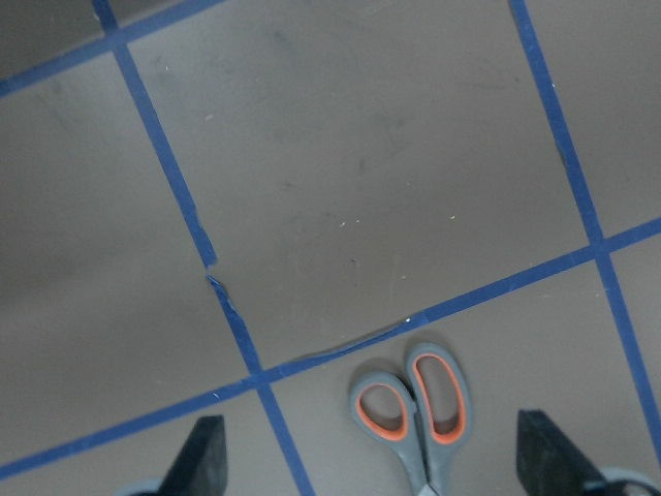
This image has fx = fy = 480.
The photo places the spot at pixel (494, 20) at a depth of 0.294 m.
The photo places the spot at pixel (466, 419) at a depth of 0.321 m.
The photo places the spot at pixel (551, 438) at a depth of 0.125 m.
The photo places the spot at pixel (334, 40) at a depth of 0.296 m.
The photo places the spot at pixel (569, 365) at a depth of 0.319 m.
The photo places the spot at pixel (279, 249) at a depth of 0.312 m.
